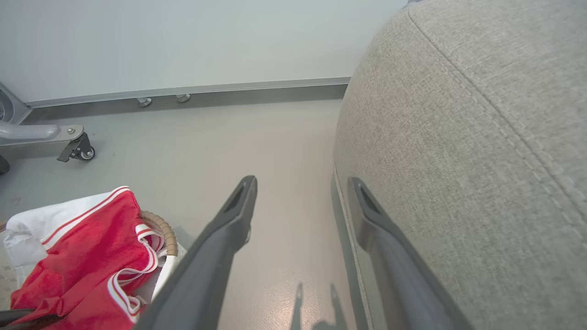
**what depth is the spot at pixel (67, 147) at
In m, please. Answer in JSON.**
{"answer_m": 0.494}

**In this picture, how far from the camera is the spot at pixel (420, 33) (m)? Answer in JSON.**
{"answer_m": 0.176}

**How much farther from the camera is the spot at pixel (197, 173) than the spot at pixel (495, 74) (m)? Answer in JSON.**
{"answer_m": 0.374}

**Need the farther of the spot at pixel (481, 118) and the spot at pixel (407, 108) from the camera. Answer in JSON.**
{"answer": "spot at pixel (407, 108)"}

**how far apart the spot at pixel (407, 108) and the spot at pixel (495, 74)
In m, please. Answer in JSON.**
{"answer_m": 0.052}

